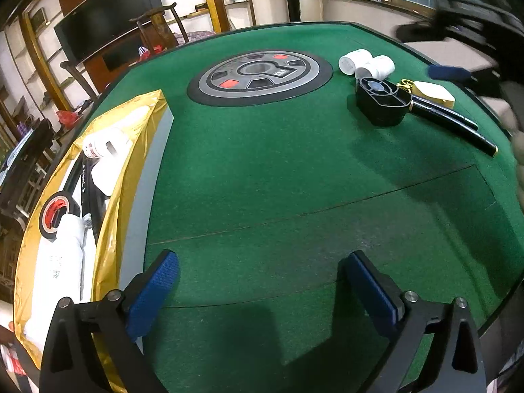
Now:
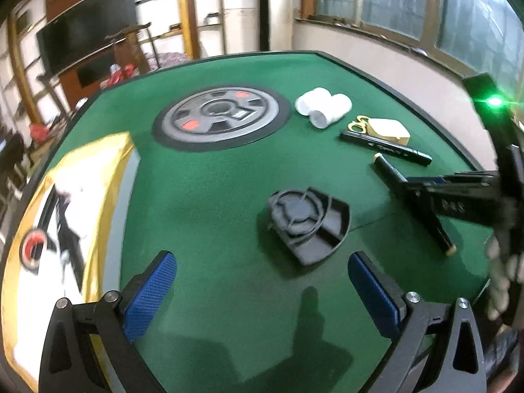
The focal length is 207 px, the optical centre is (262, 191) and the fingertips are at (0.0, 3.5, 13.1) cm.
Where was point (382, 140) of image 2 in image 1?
[429, 101]
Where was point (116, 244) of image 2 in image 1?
[146, 195]
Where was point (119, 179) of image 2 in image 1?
[151, 134]
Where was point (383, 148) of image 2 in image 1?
[430, 109]
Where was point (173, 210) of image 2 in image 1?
[209, 161]
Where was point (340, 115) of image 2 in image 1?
[385, 75]
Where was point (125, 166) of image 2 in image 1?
[158, 123]
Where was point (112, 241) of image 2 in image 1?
[139, 194]
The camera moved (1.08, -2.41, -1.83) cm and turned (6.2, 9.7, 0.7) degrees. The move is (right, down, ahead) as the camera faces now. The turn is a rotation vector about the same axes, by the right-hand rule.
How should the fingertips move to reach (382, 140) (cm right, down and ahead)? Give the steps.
Match in image 1: (429, 101)
Lens distortion: too large to triangulate
Depth ≈ 23.6 cm
Right of the camera ≈ 16.0 cm
Down from the camera ≈ -6.8 cm
From the fingertips = (right, down, depth) - fingertips = (16.0, -6.8, 23.6) - (0.0, 3.5, 13.1) = (16.0, -10.3, 10.5) cm
Between the fingers? no
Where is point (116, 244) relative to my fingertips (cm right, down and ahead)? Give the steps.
Match in image 1: (146, 195)
Lens distortion: too large to triangulate
Depth ≈ 14.5 cm
Right of the camera ≈ -12.9 cm
Down from the camera ≈ 4.6 cm
From the fingertips = (right, down, depth) - fingertips = (-12.9, 4.6, 14.5) - (0.0, 3.5, 13.1) = (-12.9, 1.1, 1.4) cm
Between the fingers? no
